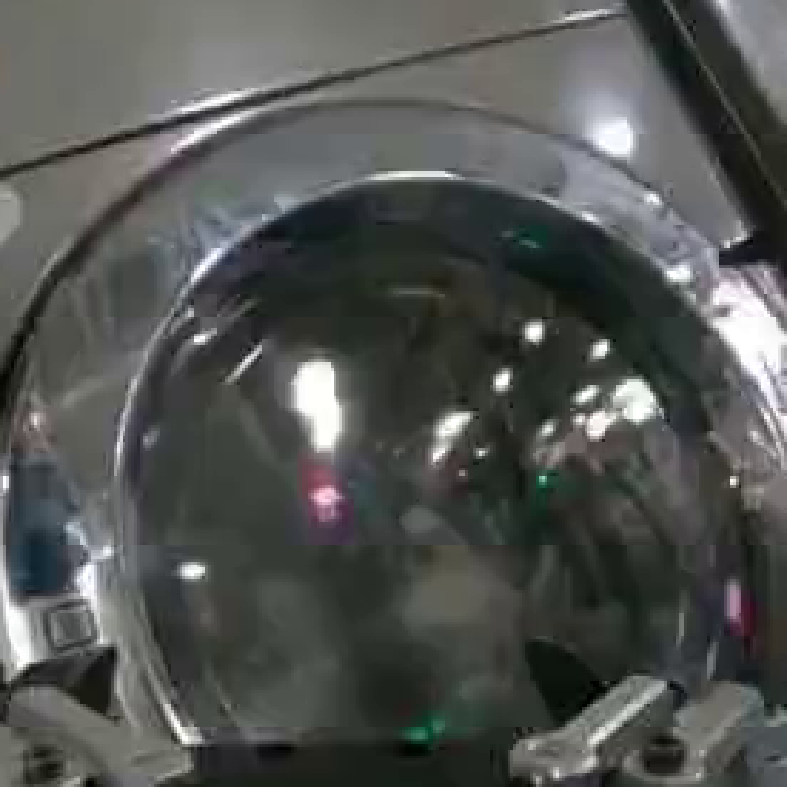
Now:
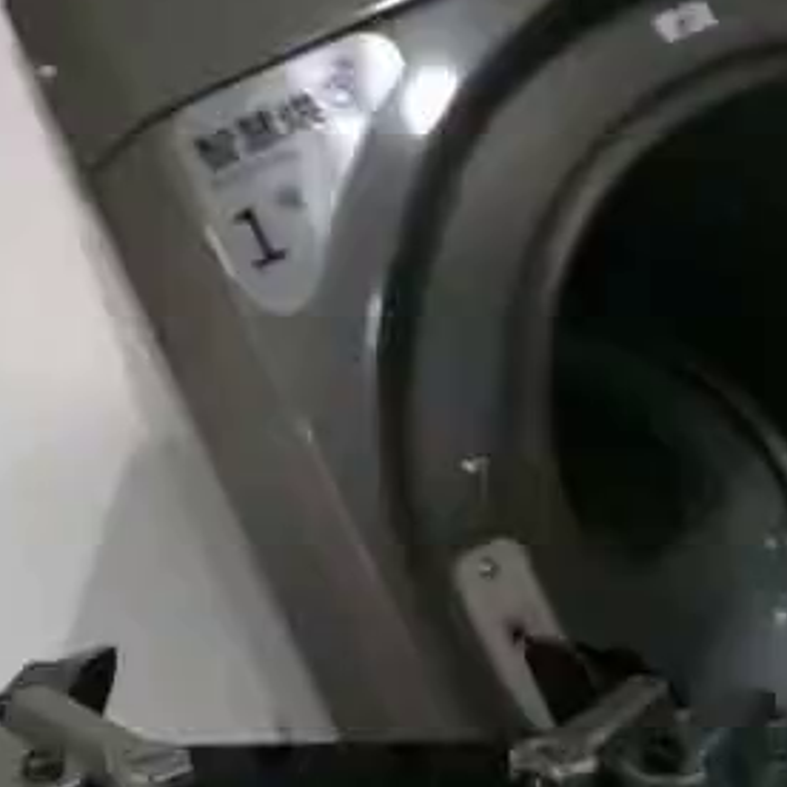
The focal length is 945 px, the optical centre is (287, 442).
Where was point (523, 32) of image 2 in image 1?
[124, 197]
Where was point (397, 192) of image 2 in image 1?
out of view
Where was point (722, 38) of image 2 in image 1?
[301, 217]
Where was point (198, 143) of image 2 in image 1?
out of view
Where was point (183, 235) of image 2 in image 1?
out of view
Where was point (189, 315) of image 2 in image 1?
out of view
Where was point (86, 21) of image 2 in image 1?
out of view
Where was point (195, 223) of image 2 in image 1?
out of view
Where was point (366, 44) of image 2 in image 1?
out of view
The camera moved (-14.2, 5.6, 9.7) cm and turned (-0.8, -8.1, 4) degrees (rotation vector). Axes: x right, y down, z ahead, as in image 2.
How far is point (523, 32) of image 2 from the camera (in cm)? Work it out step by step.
Same point in image 1: (124, 197)
Lens distortion: small
Without the rotation = (124, 197) rotated by (0.8, 8.1, -4) degrees = (242, 194)
Parallax in x = 242 - 523 = -281 px
Pixels from centre = 242 - 287 = -45 px
Depth = (focal length * move right - pixels from centre * move ahead) / parallax = (945 * (-14.2) - (-45) * 9.7) / (-281) = (-13419 - (-436.5)) / (-281) = -12982.5 / (-281) = 46.2 cm
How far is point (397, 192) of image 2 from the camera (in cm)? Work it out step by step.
Same point in image 1: out of view, so can't triangulate
Depth ≈ 44.8 cm
